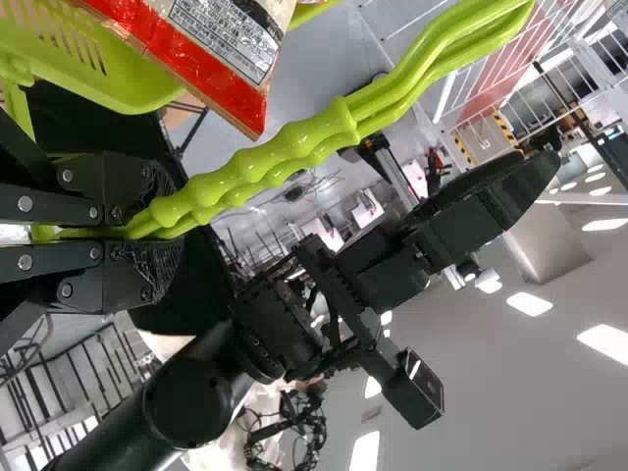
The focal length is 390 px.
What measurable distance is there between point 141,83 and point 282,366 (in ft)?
0.869

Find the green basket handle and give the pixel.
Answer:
(294, 158)

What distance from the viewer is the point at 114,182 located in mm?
165

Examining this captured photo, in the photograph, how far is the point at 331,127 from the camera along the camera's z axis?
0.152 m

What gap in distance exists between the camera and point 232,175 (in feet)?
0.509

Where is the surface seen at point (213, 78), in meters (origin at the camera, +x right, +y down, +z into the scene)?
(-0.053, -0.081, 0.203)

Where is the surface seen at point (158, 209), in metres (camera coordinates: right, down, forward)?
(-0.067, -0.010, 0.166)

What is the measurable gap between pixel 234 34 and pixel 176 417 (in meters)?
0.270

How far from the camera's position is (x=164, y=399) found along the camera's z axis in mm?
295

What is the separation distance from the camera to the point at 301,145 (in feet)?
0.498

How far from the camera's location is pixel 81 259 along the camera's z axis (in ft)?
0.481

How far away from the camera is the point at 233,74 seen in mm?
206

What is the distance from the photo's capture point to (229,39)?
0.202m

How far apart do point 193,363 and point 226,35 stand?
0.236m
